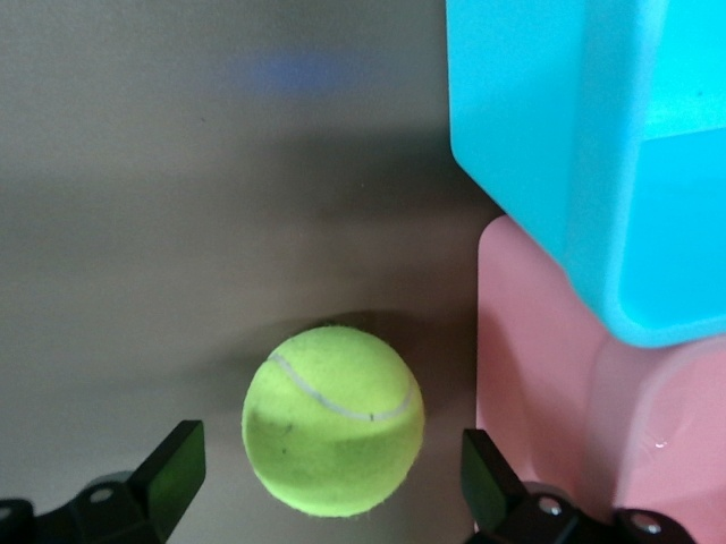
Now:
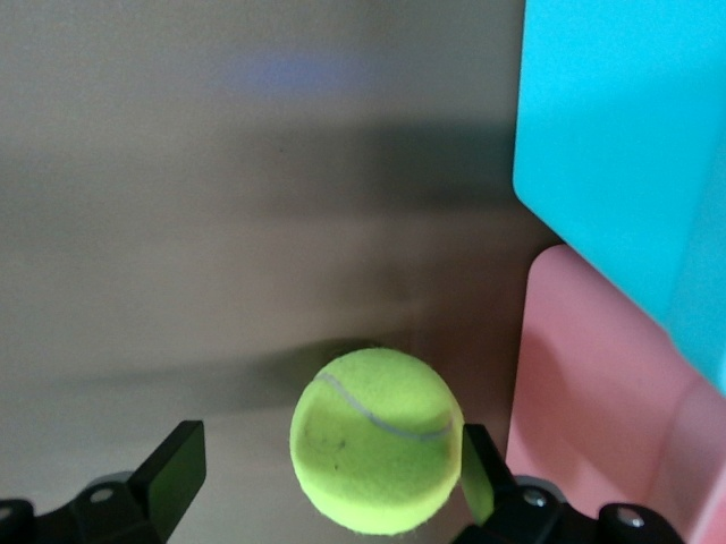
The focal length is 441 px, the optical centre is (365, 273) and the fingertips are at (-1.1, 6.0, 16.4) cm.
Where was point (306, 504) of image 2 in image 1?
[262, 491]
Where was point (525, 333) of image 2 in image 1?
[480, 311]
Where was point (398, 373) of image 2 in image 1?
[350, 351]
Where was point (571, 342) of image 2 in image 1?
[513, 315]
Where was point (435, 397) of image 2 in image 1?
[388, 375]
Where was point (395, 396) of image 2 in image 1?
[345, 375]
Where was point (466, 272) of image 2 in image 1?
[418, 251]
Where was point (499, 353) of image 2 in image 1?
[461, 334]
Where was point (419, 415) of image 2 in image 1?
[370, 394]
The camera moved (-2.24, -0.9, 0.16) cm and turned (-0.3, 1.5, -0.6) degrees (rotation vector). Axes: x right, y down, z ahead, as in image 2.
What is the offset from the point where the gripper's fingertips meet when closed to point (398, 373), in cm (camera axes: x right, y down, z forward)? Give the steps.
Same point in image 1: (350, 351)
Lens distortion: small
With the camera's turn undone = (350, 351) rotated by (0.3, -1.5, 0.6) degrees = (338, 348)
Disparity in x = 338 − 398 = -60 px
Pixels from centre = 338 − 365 = -27 px
Depth = (focal length × move right − pixels from centre × move ahead) / disparity = (441 × (-2.24) − (-27) × 0.16) / (-60) = (-987.84 − (-4.32)) / (-60) = -983.52 / (-60) = 16.4 cm
Right of the camera = (x − centre x) × depth / focal length = (398 − 365) × 16.4 / 441 = 1.2 cm
Down from the camera = (y − centre y) × depth / focal length = (373 − 273) × 16.4 / 441 = 3.7 cm
From the fingertips = (right, down, depth) − fingertips = (1.2, 3.7, 16.4) − (-1.1, 6.0, 16.4) = (2.3, -2.3, 0.0) cm
Is that point where the fingertips would close? no
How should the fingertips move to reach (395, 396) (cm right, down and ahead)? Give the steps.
Same point in image 1: (345, 375)
Lens distortion: small
With the camera's turn undone = (345, 375) rotated by (0.3, -1.5, 0.6) degrees = (332, 372)
Disparity in x = 332 − 395 = -63 px
Pixels from centre = 332 − 365 = -33 px
Depth = (focal length × move right − pixels from centre × move ahead) / disparity = (441 × (-2.24) − (-33) × 0.16) / (-63) = (-987.84 − (-5.28)) / (-63) = -982.56 / (-63) = 15.6 cm
Right of the camera = (x − centre x) × depth / focal length = (395 − 365) × 15.6 / 441 = 1.1 cm
Down from the camera = (y − centre y) × depth / focal length = (396 − 273) × 15.6 / 441 = 4.4 cm
From the fingertips = (right, down, depth) − fingertips = (1.1, 4.4, 15.6) − (-1.1, 6.0, 16.4) = (2.2, -1.6, -0.8) cm
Is that point where the fingertips would close? maybe
